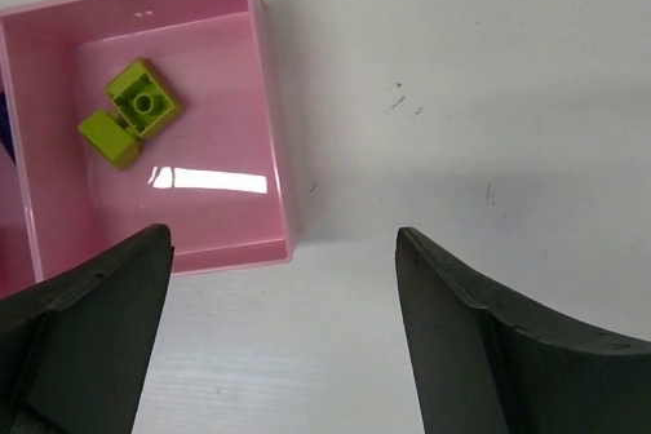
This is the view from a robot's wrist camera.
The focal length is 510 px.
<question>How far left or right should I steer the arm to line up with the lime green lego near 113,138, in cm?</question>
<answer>left by 11.5</answer>
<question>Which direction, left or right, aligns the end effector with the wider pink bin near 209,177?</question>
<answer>left</answer>
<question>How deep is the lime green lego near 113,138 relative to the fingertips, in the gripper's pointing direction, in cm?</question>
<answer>14.2</answer>
